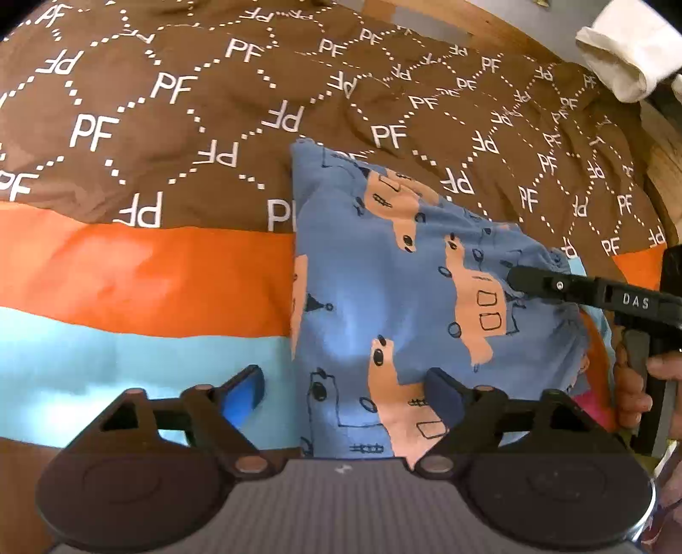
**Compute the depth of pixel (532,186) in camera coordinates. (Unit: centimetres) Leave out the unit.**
28.6

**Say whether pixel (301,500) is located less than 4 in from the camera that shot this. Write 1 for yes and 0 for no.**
1

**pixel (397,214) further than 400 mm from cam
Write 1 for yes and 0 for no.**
0

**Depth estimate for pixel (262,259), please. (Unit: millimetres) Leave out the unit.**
188

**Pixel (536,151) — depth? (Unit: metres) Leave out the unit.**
0.294

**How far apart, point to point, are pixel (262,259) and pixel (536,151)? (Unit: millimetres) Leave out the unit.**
332

